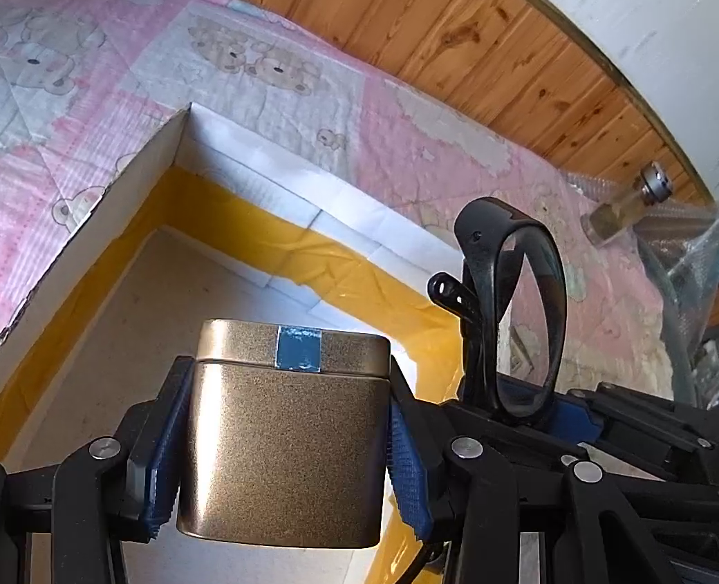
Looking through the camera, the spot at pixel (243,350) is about 4 inches away.
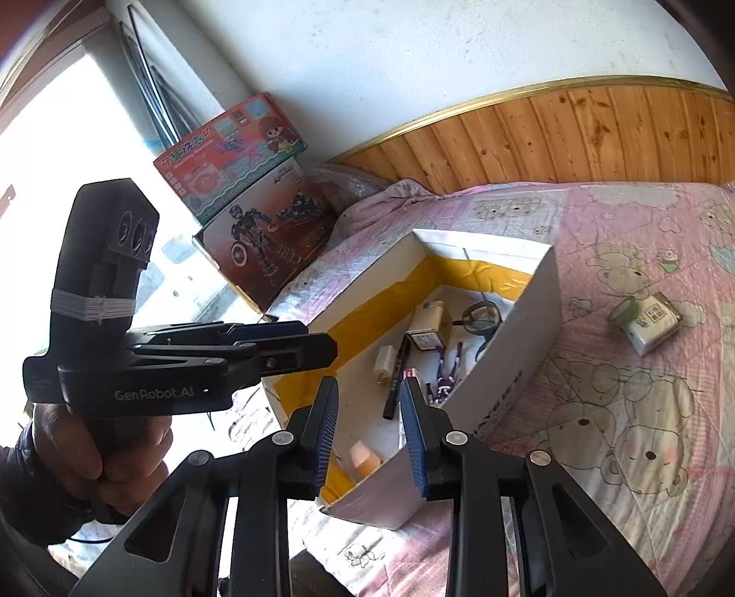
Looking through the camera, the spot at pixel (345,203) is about 36 inches away.
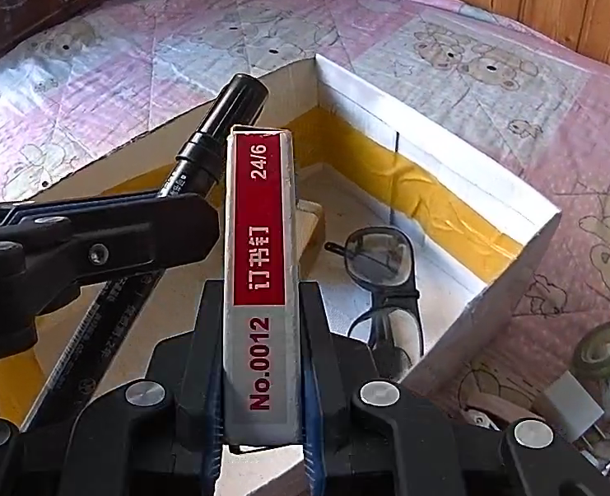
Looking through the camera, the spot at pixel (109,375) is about 14 inches away.
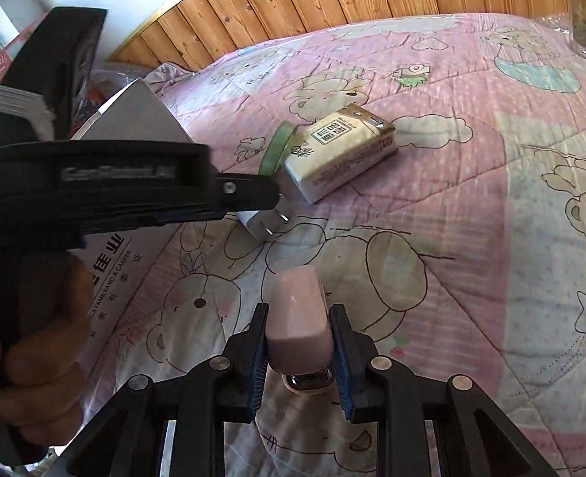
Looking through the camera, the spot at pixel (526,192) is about 5 inches away.
